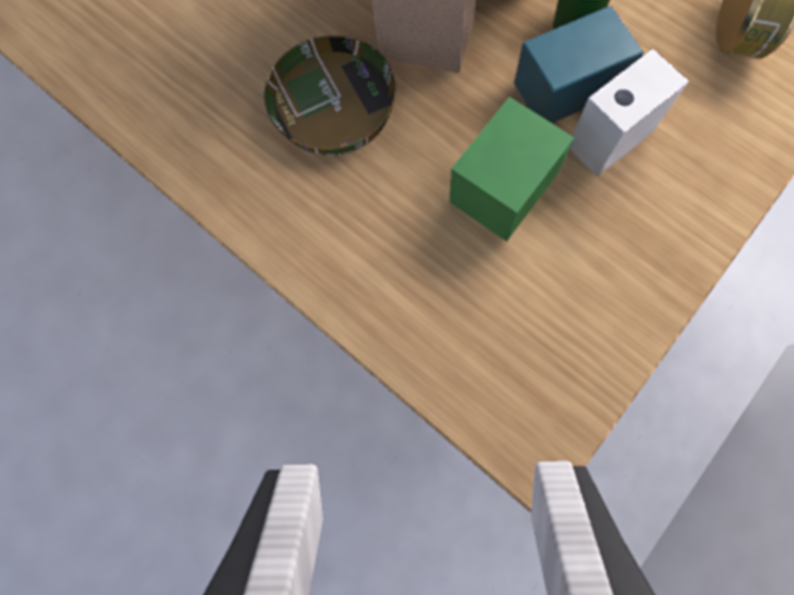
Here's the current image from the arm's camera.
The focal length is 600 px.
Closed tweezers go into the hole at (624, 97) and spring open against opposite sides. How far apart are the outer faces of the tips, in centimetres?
1.4
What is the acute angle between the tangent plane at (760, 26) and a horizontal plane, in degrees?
70
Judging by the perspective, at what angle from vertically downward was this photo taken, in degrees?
14
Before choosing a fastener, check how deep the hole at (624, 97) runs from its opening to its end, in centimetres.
1.2
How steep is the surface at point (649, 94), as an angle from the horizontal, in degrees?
0
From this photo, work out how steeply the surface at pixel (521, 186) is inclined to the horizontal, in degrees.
0
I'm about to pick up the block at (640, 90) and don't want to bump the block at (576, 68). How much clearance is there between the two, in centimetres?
0.8
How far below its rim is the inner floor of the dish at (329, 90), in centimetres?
1.6
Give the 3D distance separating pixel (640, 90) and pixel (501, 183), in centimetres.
11.5
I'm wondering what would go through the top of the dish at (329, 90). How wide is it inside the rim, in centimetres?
10.0
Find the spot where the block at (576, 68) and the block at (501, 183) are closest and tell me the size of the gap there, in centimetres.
2.6
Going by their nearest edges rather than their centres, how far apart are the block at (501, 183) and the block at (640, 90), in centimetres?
2.3
